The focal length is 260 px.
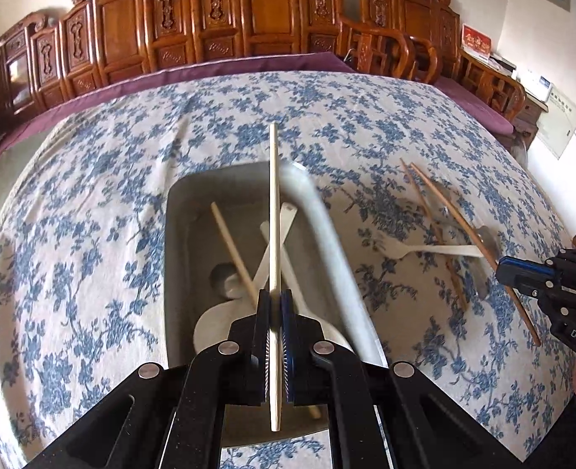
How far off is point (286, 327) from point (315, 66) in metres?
1.037

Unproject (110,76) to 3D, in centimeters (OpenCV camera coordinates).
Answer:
(-82.6, -75.0, 82.4)

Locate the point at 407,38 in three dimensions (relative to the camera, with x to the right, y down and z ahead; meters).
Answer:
(0.379, -0.599, 0.558)

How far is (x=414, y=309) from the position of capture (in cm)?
20.3

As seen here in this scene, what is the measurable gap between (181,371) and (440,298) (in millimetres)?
229

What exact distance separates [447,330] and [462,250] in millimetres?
92

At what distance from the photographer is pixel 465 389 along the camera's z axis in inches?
6.12

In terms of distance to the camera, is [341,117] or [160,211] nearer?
[160,211]

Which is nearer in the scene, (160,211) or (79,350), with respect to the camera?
(79,350)

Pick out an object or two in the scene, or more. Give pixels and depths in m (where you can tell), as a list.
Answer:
- white spoon (213, 325): 0.161 m
- pale chopstick (273, 199)
- grey metal bin (179, 216): 0.210 m
- blue floral cloth (87, 182): 0.279 m

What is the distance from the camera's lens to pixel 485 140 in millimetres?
428

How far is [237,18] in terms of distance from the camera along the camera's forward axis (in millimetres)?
819

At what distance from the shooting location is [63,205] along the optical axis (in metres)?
0.252

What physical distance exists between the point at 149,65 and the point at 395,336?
4.259 ft

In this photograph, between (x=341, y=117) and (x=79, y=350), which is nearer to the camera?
(x=79, y=350)

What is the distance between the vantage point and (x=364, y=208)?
27.0 cm

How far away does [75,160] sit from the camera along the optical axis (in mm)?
311

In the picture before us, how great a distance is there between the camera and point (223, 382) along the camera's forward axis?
0.221ft
